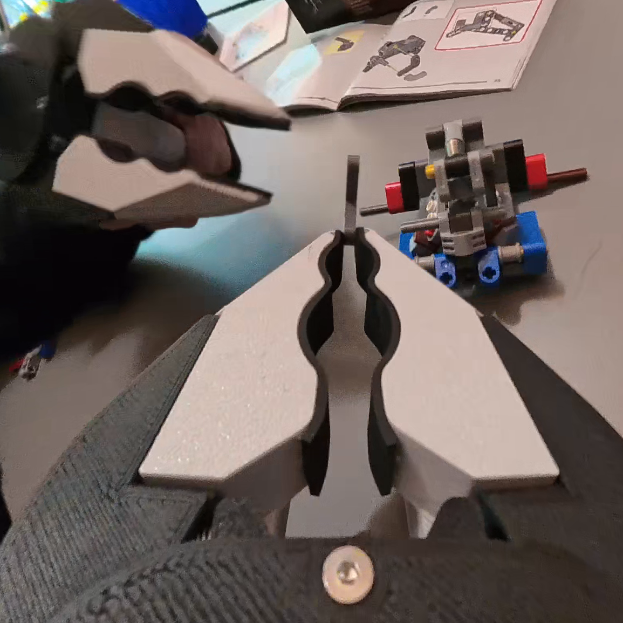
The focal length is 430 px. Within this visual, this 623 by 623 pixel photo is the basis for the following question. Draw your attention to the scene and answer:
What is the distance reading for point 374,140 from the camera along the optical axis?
0.274 m

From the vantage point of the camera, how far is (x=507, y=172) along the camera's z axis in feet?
0.590

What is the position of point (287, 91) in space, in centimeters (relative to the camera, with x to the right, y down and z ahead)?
(-1.8, -19.4, 36.5)

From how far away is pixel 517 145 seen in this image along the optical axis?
178 mm

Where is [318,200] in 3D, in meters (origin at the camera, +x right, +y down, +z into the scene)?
(0.006, -0.073, 0.273)

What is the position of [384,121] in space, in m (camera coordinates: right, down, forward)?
(0.051, -0.130, 0.278)

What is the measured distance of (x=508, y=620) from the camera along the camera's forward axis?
48mm

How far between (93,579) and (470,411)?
5.7 centimetres

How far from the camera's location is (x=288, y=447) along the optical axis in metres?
0.071

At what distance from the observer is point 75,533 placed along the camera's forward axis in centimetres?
6.3

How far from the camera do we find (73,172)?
183 mm

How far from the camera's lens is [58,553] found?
0.061 metres

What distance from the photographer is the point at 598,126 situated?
0.183 m

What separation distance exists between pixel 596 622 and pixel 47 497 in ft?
0.231
